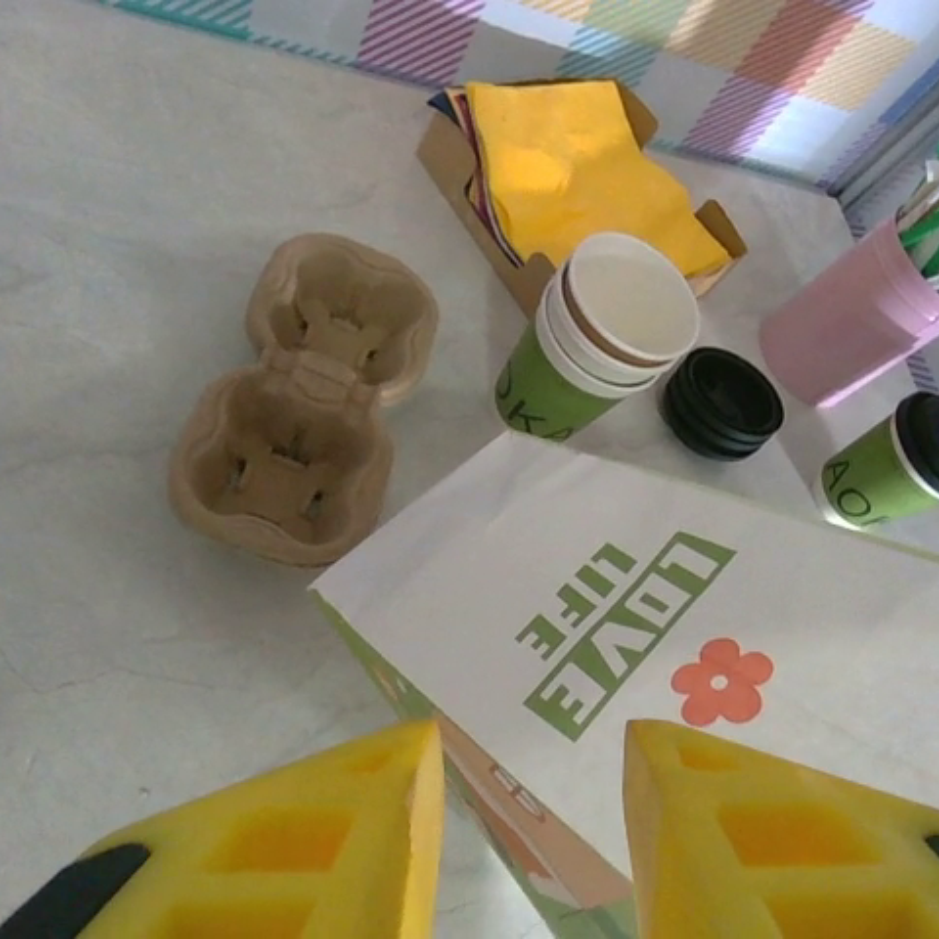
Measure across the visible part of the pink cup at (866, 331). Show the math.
Actual span ≈ 9.8 cm
Edges: (820, 274), (892, 364)
Apparent span = √((892 - 820)² + (364 - 274)²) = 115 px
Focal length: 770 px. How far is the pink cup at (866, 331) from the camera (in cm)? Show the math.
Depth = focal length × actual span / apparent span = 770 × 9.8 / 115 = 65.6 cm
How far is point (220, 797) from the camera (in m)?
0.071
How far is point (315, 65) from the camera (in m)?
0.615
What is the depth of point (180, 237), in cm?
49.0
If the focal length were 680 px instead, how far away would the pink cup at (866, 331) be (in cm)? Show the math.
Depth = focal length × actual span / apparent span = 680 × 9.8 / 115 = 57.9 cm
